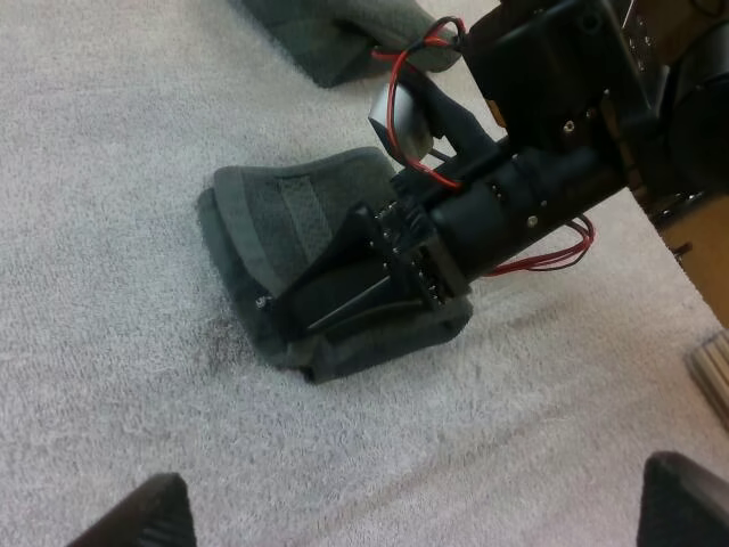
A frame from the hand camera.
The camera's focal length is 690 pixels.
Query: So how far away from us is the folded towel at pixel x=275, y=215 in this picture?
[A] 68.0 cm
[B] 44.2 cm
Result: B
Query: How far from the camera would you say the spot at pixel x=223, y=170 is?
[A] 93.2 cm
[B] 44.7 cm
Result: B
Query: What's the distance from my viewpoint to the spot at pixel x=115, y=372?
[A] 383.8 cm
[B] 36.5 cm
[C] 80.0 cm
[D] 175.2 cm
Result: B
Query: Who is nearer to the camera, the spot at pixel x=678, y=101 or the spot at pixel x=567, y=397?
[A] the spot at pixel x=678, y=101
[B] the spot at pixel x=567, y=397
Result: A
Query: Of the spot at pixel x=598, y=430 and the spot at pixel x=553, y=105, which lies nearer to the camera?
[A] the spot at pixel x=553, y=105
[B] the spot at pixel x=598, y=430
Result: A
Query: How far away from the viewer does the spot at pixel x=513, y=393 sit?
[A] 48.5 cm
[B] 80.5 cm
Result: A
